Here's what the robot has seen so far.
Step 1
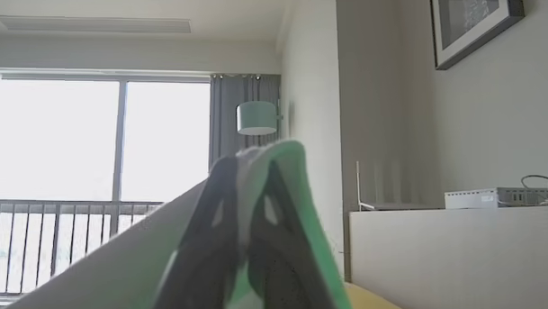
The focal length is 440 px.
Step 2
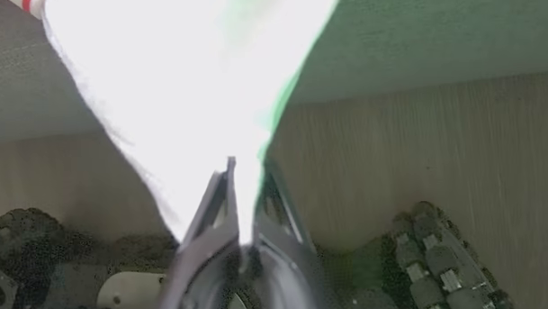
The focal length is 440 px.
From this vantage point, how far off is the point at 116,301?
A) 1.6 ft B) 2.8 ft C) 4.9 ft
A
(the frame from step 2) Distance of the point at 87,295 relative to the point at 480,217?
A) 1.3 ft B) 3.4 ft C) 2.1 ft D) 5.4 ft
A
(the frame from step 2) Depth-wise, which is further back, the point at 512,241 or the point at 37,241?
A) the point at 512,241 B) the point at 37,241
B
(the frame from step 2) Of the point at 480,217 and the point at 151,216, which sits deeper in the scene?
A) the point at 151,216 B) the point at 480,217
A
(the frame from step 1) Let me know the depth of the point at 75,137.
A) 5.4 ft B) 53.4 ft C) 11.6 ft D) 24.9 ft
C
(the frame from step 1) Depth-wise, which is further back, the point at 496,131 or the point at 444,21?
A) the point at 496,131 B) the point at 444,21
B
